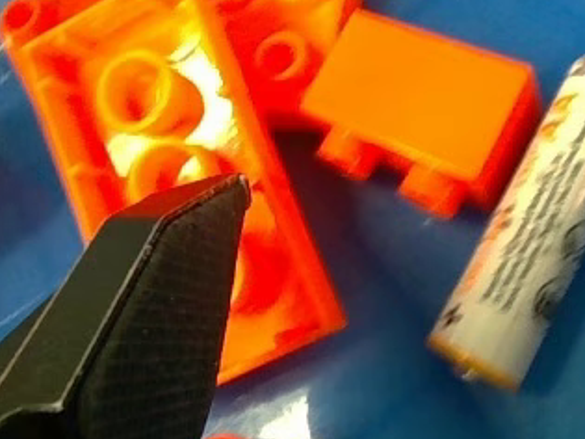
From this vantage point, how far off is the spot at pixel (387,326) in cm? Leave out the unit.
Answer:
11.2
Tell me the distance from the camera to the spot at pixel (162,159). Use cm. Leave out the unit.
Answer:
11.5
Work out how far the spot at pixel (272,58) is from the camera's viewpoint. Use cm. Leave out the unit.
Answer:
12.4
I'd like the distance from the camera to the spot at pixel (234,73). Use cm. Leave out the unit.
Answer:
11.6
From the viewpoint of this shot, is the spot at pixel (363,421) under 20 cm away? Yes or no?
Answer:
yes
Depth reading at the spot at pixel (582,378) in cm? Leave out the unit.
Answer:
10.1
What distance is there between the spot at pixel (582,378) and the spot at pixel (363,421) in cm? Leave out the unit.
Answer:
3.2
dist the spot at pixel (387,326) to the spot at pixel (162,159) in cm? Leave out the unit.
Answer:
4.3
